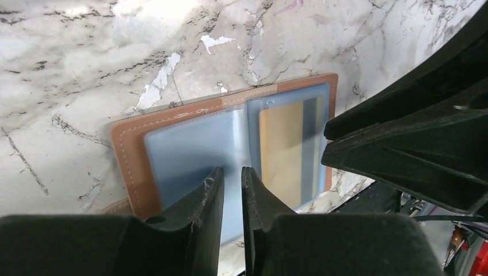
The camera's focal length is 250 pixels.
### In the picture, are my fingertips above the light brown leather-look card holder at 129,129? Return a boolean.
False

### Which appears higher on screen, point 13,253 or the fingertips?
The fingertips

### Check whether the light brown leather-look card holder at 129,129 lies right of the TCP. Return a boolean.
False

